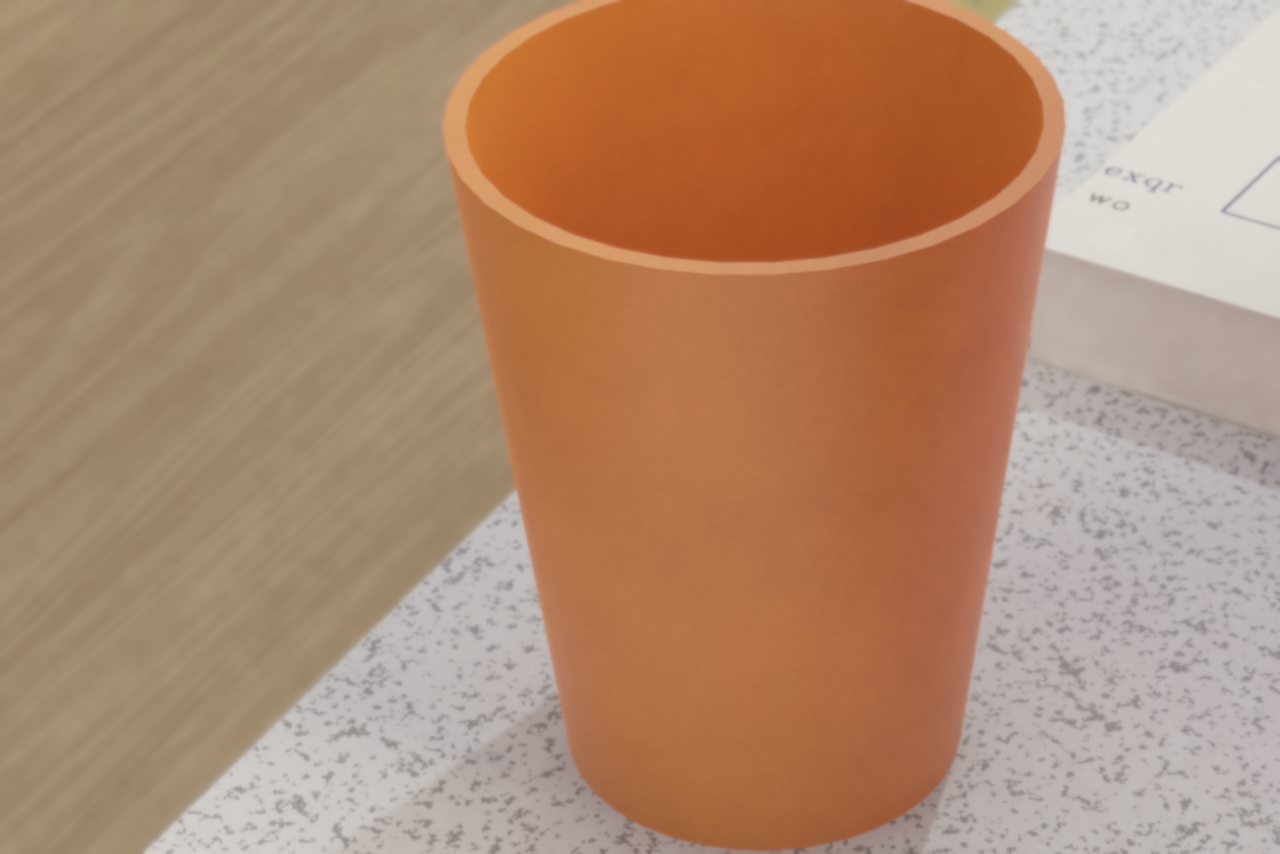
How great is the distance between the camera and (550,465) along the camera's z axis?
21.80 inches

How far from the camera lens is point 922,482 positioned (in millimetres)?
546

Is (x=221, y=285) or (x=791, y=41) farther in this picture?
(x=221, y=285)

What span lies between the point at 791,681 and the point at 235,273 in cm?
45.9

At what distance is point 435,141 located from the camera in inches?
42.10

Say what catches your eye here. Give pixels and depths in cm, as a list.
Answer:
- cup [758, 408]: 52.9 cm

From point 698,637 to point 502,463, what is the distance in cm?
59.6

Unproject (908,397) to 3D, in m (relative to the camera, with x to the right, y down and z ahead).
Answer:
(0.036, -0.004, 0.534)

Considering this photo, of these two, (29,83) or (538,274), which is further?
(29,83)

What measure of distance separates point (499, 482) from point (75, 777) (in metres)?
0.203

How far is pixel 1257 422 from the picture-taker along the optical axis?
2.205 feet

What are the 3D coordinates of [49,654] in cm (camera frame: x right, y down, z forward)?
(-14.3, 5.5, 96.6)

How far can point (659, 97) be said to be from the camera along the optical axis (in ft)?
1.931

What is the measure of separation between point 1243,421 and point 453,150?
0.605 ft

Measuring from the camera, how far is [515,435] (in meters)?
0.561

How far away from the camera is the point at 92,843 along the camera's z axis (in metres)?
1.006

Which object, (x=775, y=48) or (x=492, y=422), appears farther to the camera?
(x=492, y=422)

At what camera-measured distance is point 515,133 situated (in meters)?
0.572
